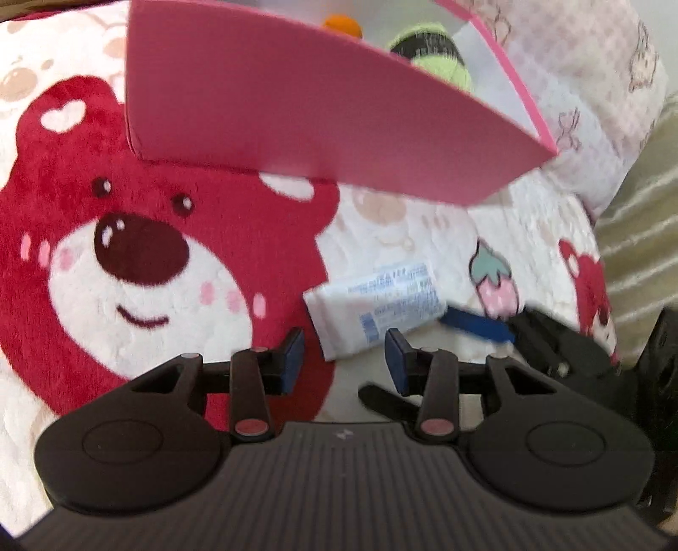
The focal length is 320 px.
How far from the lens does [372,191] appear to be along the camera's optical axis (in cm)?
23.0

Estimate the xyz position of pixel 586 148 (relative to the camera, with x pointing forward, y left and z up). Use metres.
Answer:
(0.366, -0.384, 0.178)

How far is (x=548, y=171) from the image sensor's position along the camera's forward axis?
1.350 feet

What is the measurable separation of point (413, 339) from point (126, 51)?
22.4cm

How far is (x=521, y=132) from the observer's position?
0.17 metres

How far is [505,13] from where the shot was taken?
10.18 inches

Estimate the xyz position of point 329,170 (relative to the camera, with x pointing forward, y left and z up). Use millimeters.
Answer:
(198, 9, 58)

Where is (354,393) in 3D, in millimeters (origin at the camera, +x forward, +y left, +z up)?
(168, -7, -74)

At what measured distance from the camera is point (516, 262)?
0.950 feet

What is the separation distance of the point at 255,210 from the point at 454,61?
223 millimetres

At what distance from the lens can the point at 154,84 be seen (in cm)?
10.3

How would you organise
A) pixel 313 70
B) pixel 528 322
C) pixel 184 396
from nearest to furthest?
pixel 184 396, pixel 313 70, pixel 528 322

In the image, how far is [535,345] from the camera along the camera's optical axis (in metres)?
0.16

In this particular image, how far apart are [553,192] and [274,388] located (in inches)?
19.58

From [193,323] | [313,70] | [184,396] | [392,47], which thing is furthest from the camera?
[392,47]

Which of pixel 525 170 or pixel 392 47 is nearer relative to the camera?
pixel 525 170

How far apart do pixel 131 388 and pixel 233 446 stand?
3.6 centimetres

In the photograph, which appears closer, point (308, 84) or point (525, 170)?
point (308, 84)

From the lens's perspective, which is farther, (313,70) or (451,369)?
(313,70)

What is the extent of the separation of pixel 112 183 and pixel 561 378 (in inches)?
10.76

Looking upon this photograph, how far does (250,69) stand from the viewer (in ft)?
0.36

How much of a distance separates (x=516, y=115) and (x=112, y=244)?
31.3cm

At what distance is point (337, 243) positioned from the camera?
0.661 ft
